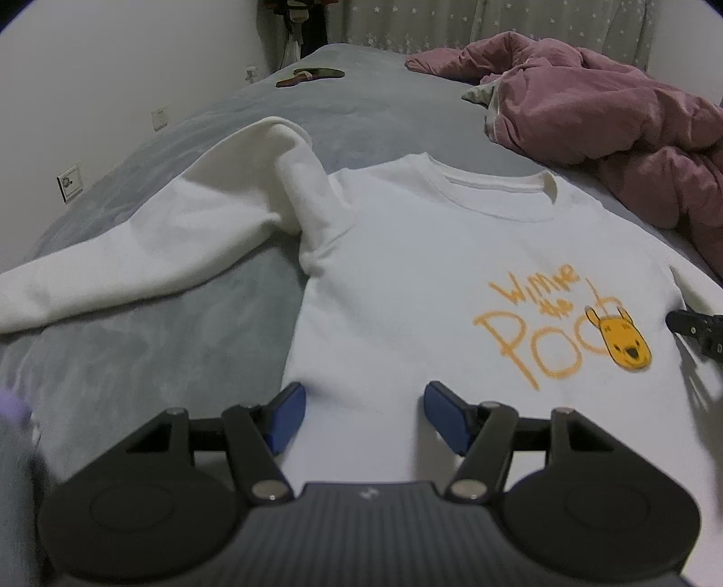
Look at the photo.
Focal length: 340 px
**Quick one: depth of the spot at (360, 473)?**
around 12.8 cm

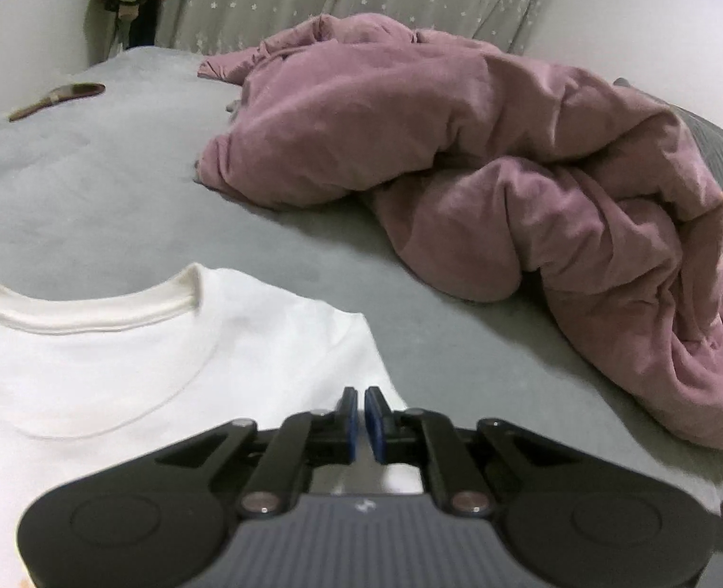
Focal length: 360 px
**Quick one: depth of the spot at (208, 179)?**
around 28.9 cm

